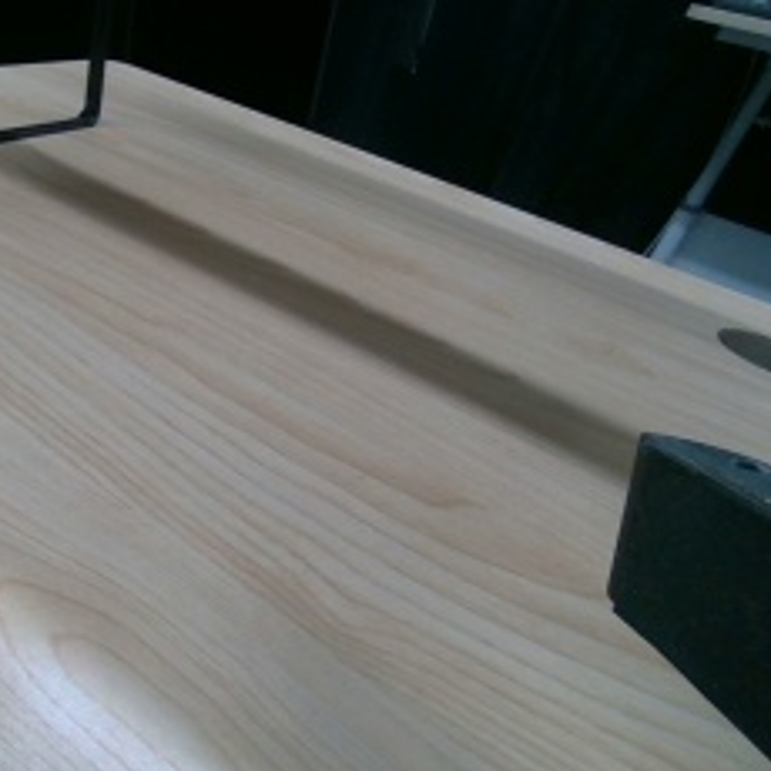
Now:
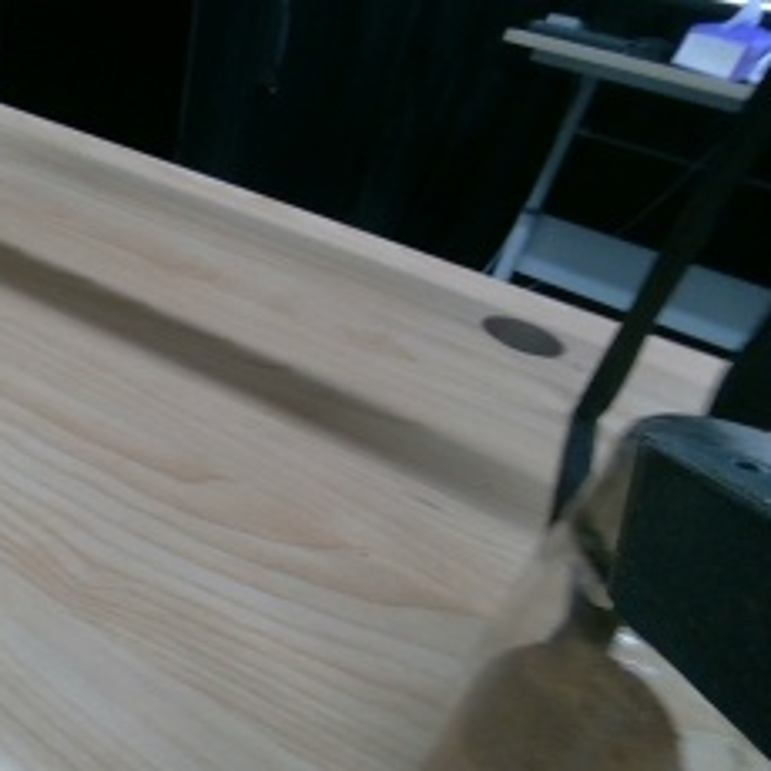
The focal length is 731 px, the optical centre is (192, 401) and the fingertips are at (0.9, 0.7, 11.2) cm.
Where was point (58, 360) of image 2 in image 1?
[268, 354]
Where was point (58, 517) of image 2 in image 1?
[303, 540]
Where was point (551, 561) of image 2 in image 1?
out of view
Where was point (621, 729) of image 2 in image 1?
out of view
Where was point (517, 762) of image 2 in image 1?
out of view
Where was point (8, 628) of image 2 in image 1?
[272, 673]
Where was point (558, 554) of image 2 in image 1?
out of view
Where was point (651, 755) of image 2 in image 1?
out of view
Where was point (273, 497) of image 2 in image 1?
[533, 531]
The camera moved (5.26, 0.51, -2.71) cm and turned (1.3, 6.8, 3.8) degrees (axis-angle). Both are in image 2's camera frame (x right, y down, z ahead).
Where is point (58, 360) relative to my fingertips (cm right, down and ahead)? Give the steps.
Same point in image 1: (268, 354)
Lens distortion: small
Corrected for the turn = (268, 354) rotated by (-1.3, -6.8, -3.8) degrees = (178, 369)
Shift in x = 178 - 58 = 120 px
Pixels from centre = 178 - 192 = -14 px
Depth = (focal length * move right - pixels from centre * move ahead) / shift = (731 * 5.26 - (-14) * (-2.71)) / 120 = (3845.06 - 37.94) / 120 = 3807.12 / 120 = 31.7 cm
Right of the camera = (x - centre x) * depth / focal length = (58 - 192) * 31.7 / 731 = -5.8 cm
Down from the camera = (y - centre y) * depth / focal length = (360 - 401) * 31.7 / 731 = -1.8 cm
From the fingertips = (right, down, depth) - fingertips = (-5.8, -1.8, 31.7) - (0.9, 0.7, 11.2) = (-6.7, -2.5, 20.5) cm
Between the fingers? no
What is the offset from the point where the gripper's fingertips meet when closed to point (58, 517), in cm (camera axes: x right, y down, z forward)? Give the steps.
Same point in image 1: (303, 540)
Lens distortion: small
Corrected for the turn = (303, 540) rotated by (-1.3, -6.8, -3.8) degrees = (225, 551)
Shift in x = 225 - 58 = 167 px
Pixels from centre = 225 - 192 = 33 px
Depth = (focal length * move right - pixels from centre * move ahead) / shift = (731 * 5.26 - 33 * (-2.71)) / 167 = (3845.06 - (-89.43)) / 167 = 3934.49 / 167 = 23.6 cm
Right of the camera = (x - centre x) * depth / focal length = (58 - 192) * 23.6 / 731 = -4.3 cm
Down from the camera = (y - centre y) * depth / focal length = (517 - 401) * 23.6 / 731 = 3.7 cm
From the fingertips = (right, down, depth) - fingertips = (-4.3, 3.7, 23.6) - (0.9, 0.7, 11.2) = (-5.2, 3.0, 12.4) cm
Between the fingers? no
